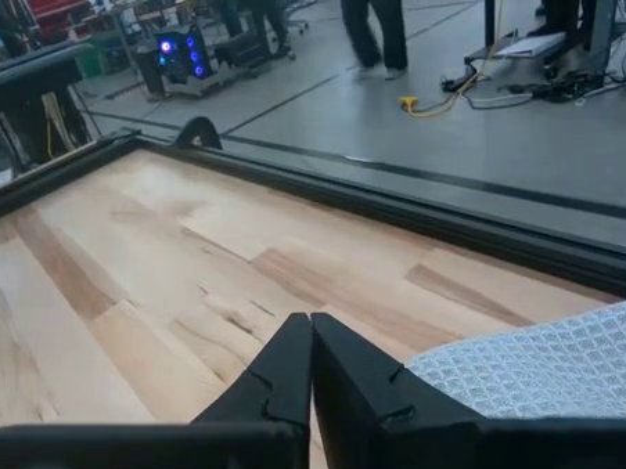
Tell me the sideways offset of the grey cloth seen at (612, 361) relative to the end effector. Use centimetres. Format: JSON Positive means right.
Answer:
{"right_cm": 14.5}
